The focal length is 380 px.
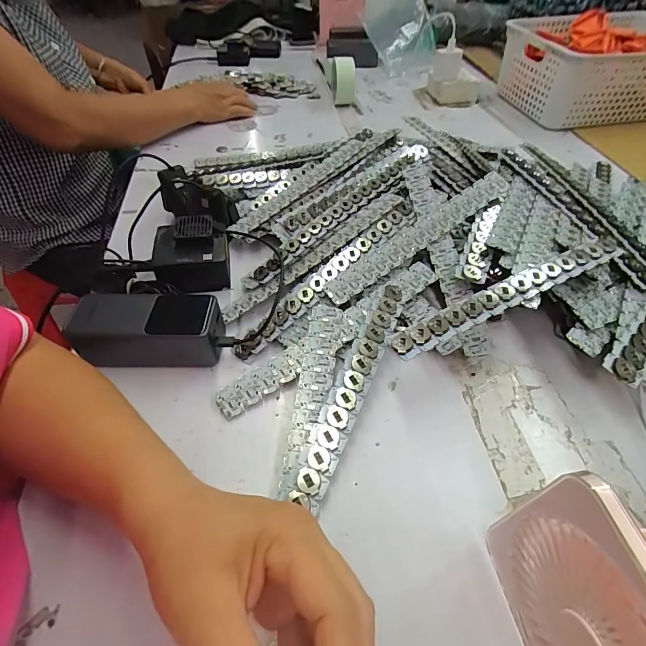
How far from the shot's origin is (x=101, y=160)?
75.5 centimetres

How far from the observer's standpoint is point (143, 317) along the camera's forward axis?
347mm

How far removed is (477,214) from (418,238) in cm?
7.8

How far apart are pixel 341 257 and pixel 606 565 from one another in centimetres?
32.4

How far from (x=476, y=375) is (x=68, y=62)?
923 mm

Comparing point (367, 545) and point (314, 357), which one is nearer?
point (367, 545)

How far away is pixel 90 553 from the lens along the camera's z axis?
268mm

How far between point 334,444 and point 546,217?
34.1 centimetres

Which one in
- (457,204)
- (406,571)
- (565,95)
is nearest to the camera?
(406,571)

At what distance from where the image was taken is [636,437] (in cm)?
32.5

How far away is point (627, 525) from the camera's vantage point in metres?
0.161

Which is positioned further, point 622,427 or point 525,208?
point 525,208

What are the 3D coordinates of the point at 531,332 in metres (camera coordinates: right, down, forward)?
(0.221, 0.010, 0.402)

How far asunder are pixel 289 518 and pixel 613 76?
33.24 inches

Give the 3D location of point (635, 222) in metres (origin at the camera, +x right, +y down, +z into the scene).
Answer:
(0.365, -0.118, 0.444)

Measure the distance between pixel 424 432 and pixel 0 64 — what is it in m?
0.759

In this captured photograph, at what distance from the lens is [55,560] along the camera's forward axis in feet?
0.864

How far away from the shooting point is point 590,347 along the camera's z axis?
34.5 cm

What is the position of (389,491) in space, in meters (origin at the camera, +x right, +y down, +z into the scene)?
(0.052, 0.131, 0.295)

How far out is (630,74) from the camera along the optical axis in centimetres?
63.5

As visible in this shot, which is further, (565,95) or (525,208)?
(565,95)

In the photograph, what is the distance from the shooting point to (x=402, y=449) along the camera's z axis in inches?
12.51

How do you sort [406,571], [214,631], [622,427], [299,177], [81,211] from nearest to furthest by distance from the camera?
1. [214,631]
2. [406,571]
3. [622,427]
4. [299,177]
5. [81,211]
